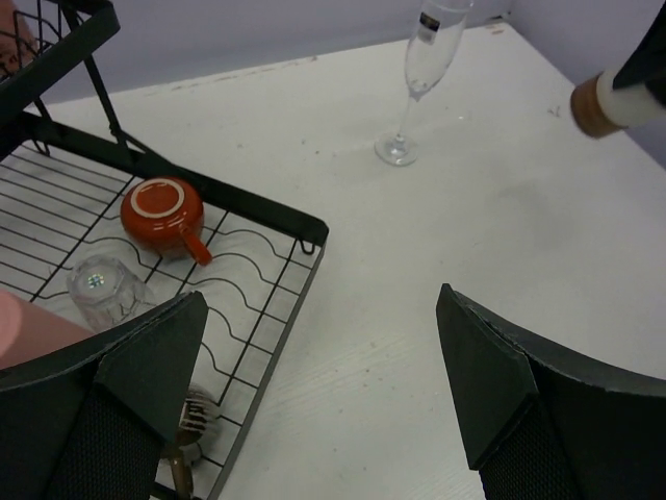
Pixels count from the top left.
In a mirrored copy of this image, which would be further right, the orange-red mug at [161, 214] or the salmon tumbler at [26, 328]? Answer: the salmon tumbler
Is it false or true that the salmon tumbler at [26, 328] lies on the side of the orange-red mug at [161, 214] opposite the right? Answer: true
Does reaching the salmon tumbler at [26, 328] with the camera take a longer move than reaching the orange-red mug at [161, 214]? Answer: no
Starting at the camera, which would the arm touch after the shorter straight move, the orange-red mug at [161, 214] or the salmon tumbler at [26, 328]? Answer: the salmon tumbler
